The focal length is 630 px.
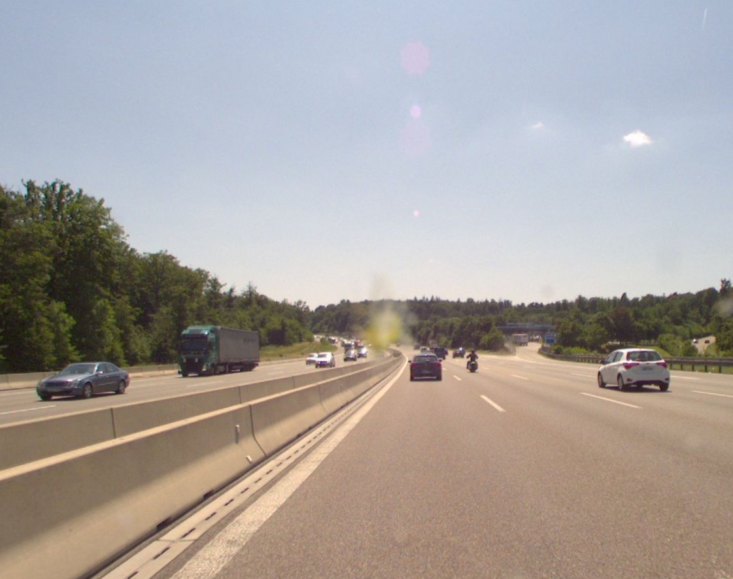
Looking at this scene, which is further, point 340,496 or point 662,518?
point 340,496

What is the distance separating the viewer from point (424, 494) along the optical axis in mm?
6763

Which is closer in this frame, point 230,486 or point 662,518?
point 662,518

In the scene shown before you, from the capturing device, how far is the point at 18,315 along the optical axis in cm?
6749

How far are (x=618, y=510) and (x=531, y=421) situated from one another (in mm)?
8122

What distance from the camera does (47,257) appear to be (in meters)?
71.8

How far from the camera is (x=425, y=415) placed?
15.9 meters

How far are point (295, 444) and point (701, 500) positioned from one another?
22.7 feet

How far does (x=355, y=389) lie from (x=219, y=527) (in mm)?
16596

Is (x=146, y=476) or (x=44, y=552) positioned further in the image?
(x=146, y=476)

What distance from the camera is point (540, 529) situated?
520 cm

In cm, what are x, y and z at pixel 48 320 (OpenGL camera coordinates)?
(-3668, -386, -7701)

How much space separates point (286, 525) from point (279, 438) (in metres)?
4.68

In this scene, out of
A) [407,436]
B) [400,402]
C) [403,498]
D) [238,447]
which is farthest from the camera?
[400,402]

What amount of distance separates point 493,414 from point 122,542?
1192cm

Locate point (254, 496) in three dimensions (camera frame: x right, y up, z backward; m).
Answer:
(-1.23, -2.30, -7.02)

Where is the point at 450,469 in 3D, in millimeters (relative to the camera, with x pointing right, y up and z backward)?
(1143, -2391, -8252)

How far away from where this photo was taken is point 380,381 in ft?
111

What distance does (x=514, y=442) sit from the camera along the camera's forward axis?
418 inches

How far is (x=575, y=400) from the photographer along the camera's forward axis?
1925 centimetres

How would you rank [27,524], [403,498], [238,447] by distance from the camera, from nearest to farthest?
1. [27,524]
2. [403,498]
3. [238,447]

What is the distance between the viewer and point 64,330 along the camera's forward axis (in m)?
77.6

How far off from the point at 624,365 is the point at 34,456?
1920cm
